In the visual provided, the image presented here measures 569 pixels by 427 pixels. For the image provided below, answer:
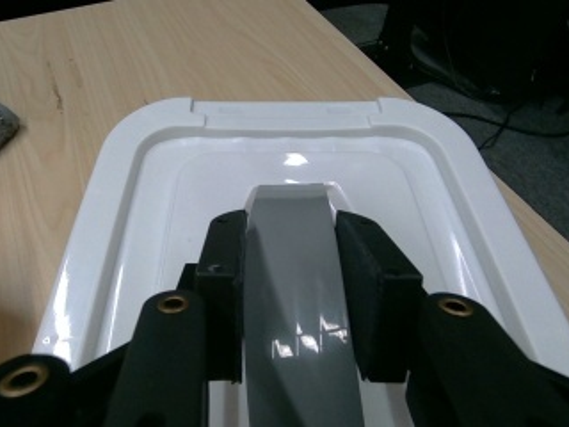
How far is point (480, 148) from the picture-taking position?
55.64 inches

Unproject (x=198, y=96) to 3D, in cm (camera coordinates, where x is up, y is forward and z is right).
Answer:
(12.1, 39.4, -9.0)

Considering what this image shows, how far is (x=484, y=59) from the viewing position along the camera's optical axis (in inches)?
57.52

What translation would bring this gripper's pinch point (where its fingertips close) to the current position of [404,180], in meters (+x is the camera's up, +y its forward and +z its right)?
(0.021, 0.066, 0.054)

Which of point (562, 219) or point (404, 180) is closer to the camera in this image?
point (404, 180)

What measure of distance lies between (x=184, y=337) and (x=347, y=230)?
1.88 inches

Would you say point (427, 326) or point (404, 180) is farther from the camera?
point (404, 180)

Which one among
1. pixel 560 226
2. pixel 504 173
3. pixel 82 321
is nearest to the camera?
pixel 82 321

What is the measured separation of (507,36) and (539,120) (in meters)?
0.350

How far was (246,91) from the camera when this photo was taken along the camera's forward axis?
404 millimetres

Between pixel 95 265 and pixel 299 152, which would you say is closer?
pixel 95 265

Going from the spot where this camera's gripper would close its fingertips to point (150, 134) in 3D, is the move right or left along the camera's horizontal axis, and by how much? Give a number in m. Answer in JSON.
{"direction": "left", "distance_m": 0.059}

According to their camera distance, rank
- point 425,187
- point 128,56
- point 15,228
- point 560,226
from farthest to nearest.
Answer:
point 560,226 → point 128,56 → point 15,228 → point 425,187

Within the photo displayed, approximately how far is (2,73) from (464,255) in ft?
1.560

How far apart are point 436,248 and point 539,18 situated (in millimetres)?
1507

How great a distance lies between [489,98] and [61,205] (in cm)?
162.3

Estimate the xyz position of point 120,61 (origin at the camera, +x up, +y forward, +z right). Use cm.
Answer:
(17.2, 42.0, -18.6)

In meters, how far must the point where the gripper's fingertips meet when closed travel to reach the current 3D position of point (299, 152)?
0.077

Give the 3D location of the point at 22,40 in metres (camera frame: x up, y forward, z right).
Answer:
(0.207, 0.432, -0.312)

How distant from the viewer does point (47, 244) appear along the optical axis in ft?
0.914

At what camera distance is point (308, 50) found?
45.9 centimetres

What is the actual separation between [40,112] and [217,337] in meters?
0.388

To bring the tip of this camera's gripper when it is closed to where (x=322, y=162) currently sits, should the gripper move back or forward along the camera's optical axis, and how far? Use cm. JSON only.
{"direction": "forward", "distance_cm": 6.7}

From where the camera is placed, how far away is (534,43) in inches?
53.01

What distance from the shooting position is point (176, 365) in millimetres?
53

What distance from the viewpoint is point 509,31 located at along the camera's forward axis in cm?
136.2

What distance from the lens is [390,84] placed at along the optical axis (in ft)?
1.415
